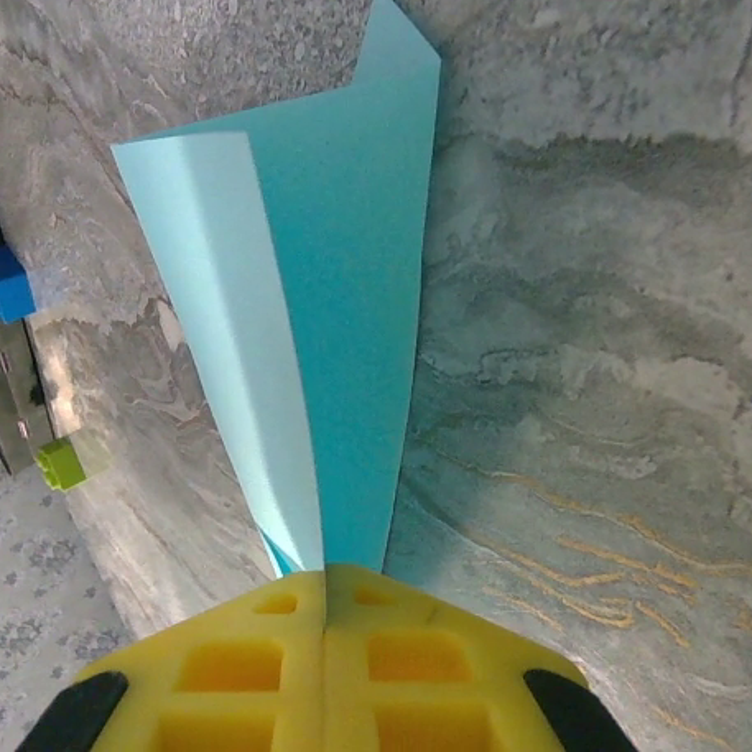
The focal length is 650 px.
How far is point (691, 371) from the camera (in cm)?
7.7
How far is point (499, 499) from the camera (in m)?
0.115
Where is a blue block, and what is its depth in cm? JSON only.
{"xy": [0, 282], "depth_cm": 36.4}
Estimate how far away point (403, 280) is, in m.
0.106
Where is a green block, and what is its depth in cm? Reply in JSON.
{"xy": [61, 461], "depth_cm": 48.3}
